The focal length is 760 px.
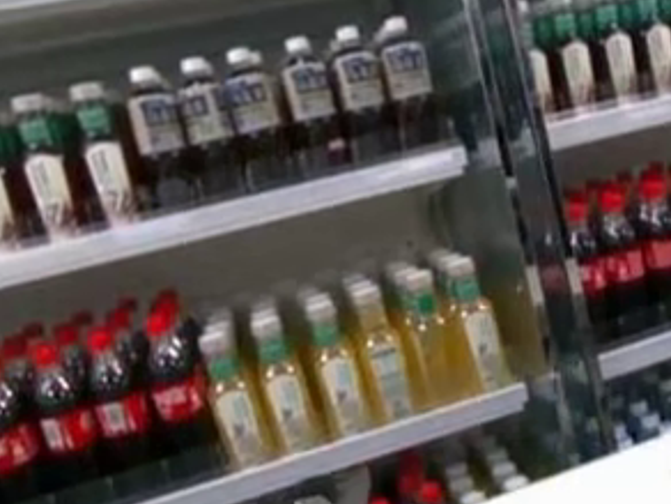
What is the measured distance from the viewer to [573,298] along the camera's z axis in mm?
1003

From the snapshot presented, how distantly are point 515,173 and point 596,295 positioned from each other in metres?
0.27

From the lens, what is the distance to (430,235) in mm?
1346

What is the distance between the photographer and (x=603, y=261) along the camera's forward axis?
1.12 meters

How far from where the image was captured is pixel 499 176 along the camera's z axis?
1.00 meters

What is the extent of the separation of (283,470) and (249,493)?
0.06 m

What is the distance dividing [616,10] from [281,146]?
1.845 ft

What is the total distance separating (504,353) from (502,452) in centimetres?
21.9

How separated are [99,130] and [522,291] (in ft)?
1.96

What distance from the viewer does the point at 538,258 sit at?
0.99 m

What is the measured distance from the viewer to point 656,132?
1.38 m

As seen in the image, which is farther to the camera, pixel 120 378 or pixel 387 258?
pixel 387 258

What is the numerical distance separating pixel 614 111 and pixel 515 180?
0.859 feet

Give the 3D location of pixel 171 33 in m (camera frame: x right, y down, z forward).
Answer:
(-0.252, -0.346, 1.296)

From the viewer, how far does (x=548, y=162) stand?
3.261ft

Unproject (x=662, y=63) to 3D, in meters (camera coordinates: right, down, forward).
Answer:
(0.519, -0.302, 1.139)

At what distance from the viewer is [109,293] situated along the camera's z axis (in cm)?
133.5

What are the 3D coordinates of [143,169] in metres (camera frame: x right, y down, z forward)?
(-0.249, -0.109, 1.092)

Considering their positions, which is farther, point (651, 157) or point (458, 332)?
point (651, 157)

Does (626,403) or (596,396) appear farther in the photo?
(626,403)

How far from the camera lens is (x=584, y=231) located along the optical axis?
1.11 m
